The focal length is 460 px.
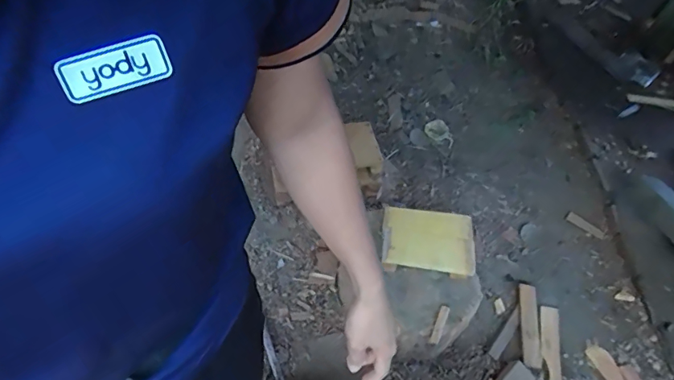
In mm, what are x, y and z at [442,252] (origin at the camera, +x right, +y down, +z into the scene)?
(296, 175, 1286)

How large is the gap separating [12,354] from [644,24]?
2.904 m

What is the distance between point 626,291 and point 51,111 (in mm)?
1713

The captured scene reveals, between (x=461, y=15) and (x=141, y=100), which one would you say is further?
(x=461, y=15)

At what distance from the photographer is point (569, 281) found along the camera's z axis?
1525 millimetres

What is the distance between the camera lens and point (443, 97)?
2.115 m

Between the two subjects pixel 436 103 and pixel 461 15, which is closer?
pixel 436 103

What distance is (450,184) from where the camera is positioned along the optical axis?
1.828 meters

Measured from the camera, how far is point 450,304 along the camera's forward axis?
1.248 metres

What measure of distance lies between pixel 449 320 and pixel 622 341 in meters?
0.593

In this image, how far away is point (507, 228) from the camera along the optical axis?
1705mm

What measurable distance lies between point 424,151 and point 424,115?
0.187 m

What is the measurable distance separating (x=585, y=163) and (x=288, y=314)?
1333 millimetres

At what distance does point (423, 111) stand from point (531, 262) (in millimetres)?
787

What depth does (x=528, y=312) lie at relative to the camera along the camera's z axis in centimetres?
143.1

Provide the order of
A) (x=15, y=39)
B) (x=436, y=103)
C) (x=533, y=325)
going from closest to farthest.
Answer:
(x=15, y=39) < (x=533, y=325) < (x=436, y=103)

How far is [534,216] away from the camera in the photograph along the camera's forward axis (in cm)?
172.6

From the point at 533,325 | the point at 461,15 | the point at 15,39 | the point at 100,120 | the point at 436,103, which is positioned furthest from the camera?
the point at 461,15

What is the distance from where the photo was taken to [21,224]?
0.589 ft

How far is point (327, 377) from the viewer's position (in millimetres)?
1270

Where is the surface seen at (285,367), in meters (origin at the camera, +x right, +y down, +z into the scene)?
(-0.143, 0.488, 1.264)

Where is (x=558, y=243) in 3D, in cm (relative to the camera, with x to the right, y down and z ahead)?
(77.9, 18.8, 161.4)

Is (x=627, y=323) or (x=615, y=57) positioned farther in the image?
(x=615, y=57)
